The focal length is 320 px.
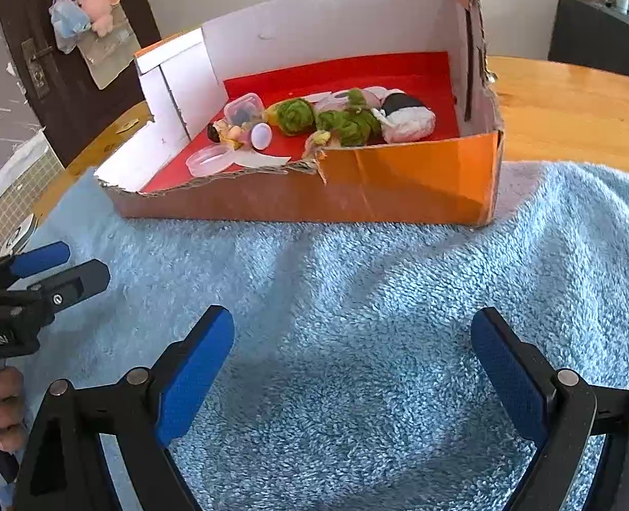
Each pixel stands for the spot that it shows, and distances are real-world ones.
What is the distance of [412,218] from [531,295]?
0.222 ft

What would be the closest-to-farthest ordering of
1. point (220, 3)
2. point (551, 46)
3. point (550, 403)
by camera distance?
point (550, 403)
point (551, 46)
point (220, 3)

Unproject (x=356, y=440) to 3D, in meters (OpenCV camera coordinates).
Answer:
(0.013, 0.066, 0.098)

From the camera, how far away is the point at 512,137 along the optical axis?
18.5 centimetres

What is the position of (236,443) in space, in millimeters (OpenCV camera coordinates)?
(-33, 75, 108)

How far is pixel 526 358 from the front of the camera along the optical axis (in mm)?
70

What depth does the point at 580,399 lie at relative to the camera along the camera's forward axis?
5.1cm

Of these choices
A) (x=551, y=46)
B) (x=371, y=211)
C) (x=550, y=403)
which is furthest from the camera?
(x=551, y=46)

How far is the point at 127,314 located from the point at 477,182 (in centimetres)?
20.0

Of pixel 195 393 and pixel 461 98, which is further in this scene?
pixel 461 98

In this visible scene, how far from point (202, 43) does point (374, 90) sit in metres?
0.202

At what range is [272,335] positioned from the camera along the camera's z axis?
134 mm

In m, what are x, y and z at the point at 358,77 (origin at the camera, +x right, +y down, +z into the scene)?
(0.040, -0.174, 0.275)

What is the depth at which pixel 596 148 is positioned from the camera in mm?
155

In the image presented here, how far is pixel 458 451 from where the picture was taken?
8.4 centimetres

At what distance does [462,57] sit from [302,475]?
285mm

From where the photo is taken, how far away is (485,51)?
0.408ft

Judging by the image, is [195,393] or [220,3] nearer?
[195,393]

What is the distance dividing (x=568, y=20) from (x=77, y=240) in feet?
4.588

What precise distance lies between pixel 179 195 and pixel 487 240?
15.7 cm

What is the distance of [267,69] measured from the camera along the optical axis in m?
0.295

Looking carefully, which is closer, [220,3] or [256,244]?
[256,244]

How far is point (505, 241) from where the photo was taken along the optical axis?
127 mm
